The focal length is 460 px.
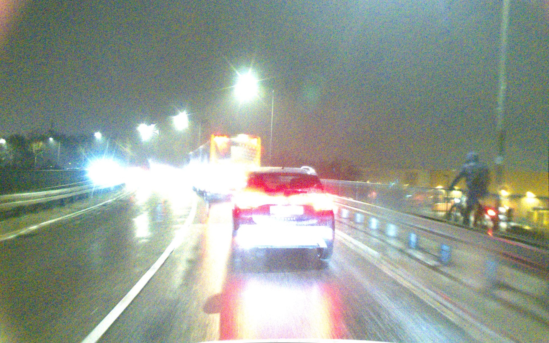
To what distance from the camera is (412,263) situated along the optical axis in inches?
297

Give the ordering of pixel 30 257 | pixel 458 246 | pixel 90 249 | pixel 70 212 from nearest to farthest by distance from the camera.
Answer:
1. pixel 458 246
2. pixel 30 257
3. pixel 90 249
4. pixel 70 212

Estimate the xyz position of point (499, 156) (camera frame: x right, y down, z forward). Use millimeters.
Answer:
(5316, -279, 11116)

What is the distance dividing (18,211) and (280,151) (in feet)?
30.4

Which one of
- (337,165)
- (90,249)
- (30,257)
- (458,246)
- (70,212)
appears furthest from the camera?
(70,212)

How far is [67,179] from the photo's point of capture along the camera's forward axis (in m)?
27.2

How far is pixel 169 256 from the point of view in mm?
8206

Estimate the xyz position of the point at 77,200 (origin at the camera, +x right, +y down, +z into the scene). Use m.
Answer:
(-7.89, 1.19, 18.03)

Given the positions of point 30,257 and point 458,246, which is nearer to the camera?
point 458,246

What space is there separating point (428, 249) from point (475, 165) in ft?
7.15

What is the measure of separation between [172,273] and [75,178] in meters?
26.0

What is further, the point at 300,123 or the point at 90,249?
the point at 90,249

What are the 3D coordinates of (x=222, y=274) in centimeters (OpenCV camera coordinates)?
(-83, 149, 682)

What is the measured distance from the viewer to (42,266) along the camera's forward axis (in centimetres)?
740

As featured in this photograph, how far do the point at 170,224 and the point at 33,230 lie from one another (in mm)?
3379

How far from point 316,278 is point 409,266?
5.26 ft

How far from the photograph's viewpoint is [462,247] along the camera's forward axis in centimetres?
654

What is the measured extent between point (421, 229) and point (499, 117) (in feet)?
16.0

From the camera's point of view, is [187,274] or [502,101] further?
[502,101]

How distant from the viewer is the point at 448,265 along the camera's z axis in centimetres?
727

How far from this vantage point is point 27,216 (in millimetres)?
13124

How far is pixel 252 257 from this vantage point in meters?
6.81

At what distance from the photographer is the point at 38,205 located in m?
14.0
